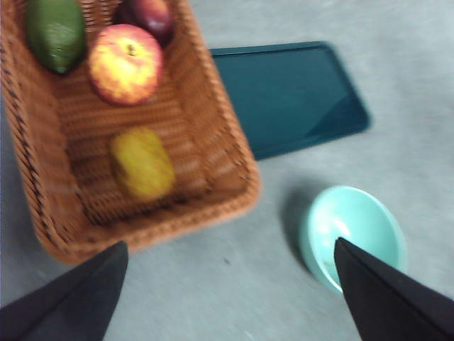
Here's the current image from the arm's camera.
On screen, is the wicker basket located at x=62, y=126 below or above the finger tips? Above.
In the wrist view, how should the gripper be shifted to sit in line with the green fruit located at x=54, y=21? 6.5 in to the left / 3.8 in up.
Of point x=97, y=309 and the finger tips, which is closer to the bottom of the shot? Point x=97, y=309.
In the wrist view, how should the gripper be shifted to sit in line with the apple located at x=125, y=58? 3.9 in to the left / 2.5 in up.
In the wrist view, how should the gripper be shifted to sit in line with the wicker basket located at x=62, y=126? 6.7 in to the left / 0.0 in up.
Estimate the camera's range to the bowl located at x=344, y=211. Approx. 16.0 in.
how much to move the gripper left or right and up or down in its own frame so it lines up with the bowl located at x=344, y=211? 5.5 in to the right / 4.7 in down.
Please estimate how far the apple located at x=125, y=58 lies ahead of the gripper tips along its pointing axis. Approx. 8.2 in.
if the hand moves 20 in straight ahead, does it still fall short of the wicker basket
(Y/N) N.
